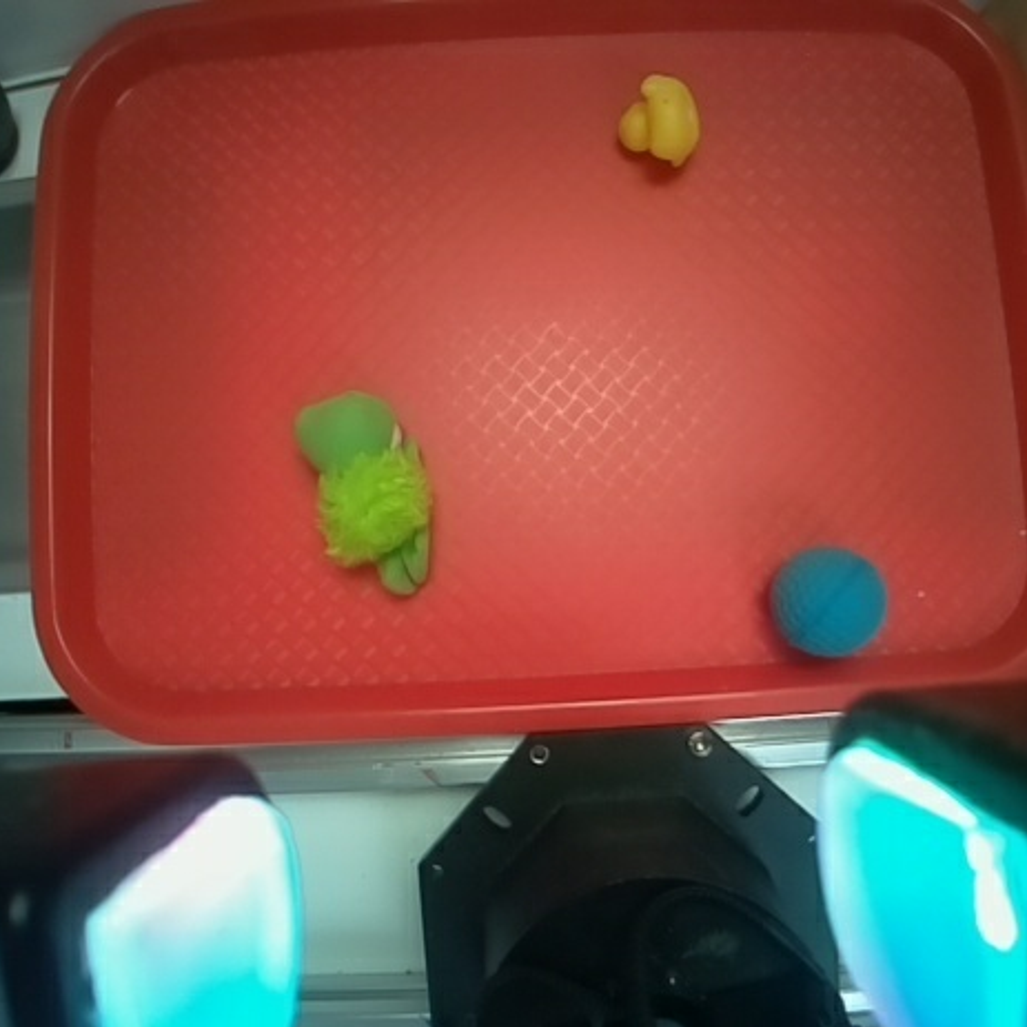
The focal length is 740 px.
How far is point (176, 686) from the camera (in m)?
0.284
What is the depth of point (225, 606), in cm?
28.5
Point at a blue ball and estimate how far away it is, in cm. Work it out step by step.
Location: (830, 602)
Endpoints: (768, 602), (886, 602)
Span in pixels = 886 - 768 = 118 px
True span ≈ 4.2 cm
Distance = focal length · true span / span in pixels = 740 · 4.2 / 118 = 26.3 cm
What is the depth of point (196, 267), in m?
0.293
